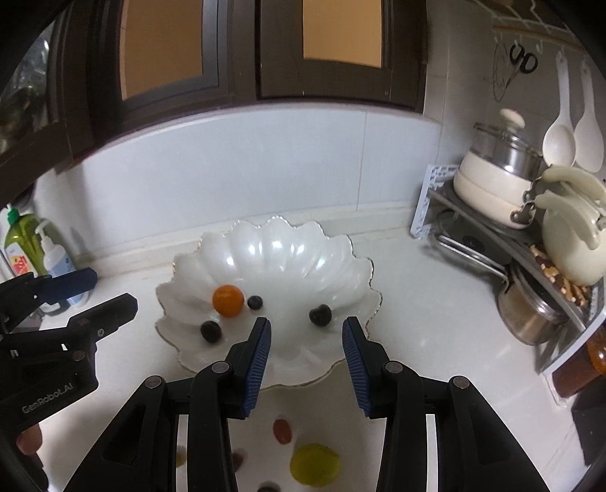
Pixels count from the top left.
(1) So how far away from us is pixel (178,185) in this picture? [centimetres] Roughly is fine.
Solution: about 33 cm
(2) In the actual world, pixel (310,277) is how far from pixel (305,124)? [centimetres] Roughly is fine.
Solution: about 25 cm
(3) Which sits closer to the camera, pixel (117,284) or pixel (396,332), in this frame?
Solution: pixel (396,332)
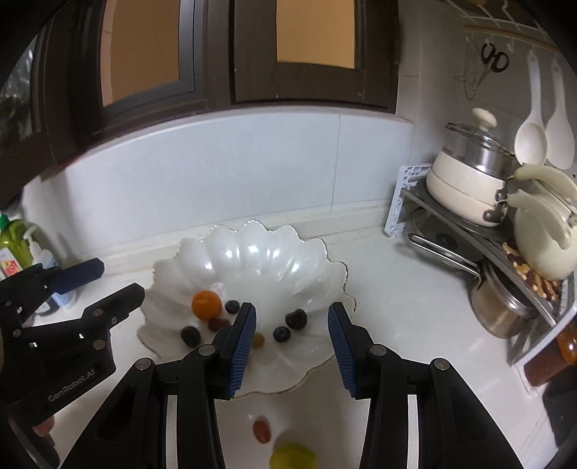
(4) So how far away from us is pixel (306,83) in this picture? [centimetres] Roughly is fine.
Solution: about 33 cm
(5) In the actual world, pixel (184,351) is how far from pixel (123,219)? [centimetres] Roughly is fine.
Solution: about 27 cm
